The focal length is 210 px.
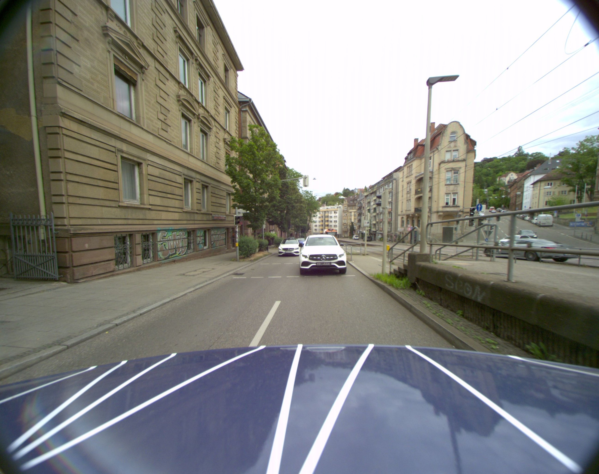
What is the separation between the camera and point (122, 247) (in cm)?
852

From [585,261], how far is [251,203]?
18.8 metres

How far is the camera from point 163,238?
10.3 meters

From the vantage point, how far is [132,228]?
8617 mm

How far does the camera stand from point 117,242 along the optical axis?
27.3 feet

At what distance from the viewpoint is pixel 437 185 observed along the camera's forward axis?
36.5m

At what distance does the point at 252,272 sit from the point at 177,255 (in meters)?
4.57

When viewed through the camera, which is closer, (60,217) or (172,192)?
(60,217)

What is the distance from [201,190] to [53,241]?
26.7ft

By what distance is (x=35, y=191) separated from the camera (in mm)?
6144

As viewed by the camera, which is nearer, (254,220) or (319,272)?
(319,272)

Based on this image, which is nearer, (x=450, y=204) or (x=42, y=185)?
(x=42, y=185)

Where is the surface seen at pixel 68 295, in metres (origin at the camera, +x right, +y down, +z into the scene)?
(-6.42, 1.56, 5.82)

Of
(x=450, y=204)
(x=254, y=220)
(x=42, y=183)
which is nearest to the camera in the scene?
(x=42, y=183)

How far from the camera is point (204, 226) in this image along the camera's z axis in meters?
14.0

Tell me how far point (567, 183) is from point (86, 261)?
99.8 metres

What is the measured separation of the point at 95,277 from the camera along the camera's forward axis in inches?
280

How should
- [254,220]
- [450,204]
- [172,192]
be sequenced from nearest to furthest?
[172,192]
[254,220]
[450,204]

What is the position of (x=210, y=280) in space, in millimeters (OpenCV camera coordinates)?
(-3519, 1599, 8180)

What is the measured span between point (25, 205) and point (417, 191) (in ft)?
159

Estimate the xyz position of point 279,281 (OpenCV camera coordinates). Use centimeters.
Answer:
(-79, 159, 805)

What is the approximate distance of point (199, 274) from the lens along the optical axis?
364 inches

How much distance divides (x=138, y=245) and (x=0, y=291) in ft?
11.5
